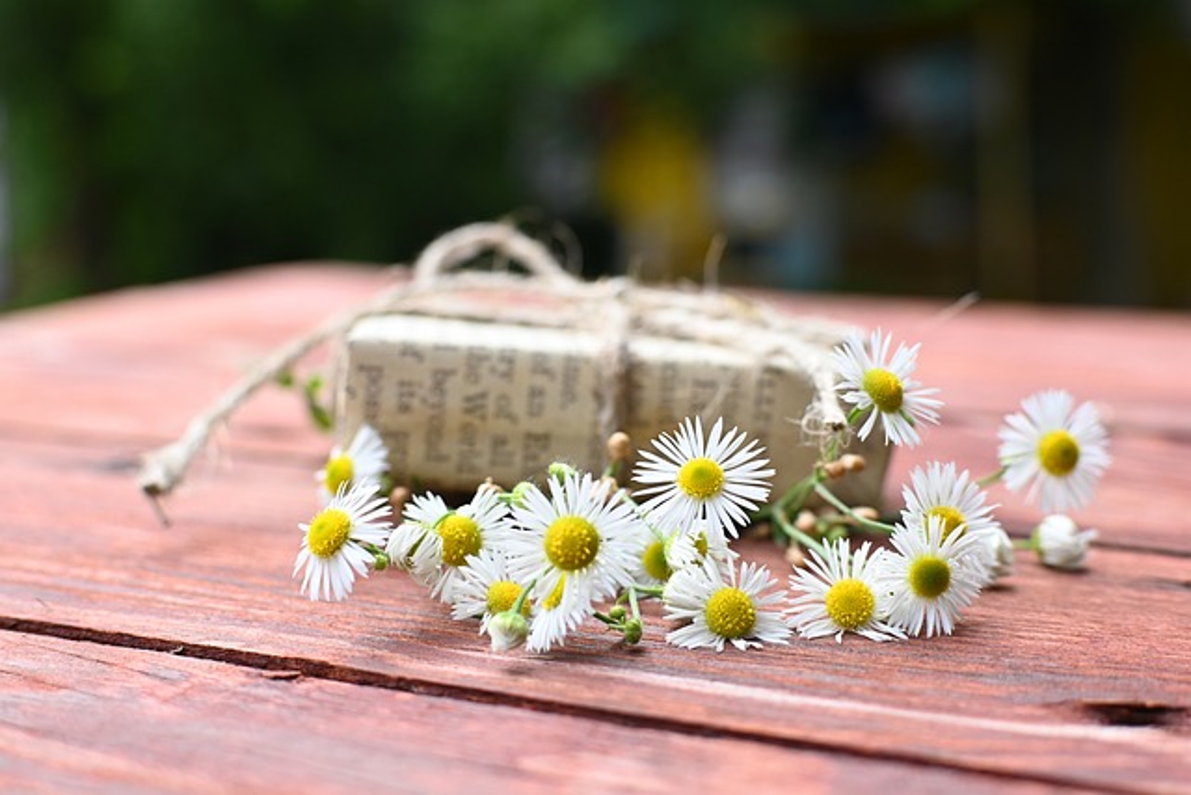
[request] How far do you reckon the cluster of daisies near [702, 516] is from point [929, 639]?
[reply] 1.3in.
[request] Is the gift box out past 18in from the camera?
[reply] Nope.
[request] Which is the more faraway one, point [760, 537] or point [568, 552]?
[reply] Point [760, 537].
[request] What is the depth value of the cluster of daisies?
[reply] 10.1in.
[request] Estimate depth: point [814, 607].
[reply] 10.1in.
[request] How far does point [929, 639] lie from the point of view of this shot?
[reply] 10.0in.
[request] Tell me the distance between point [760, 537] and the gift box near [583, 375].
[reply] 1.4in.
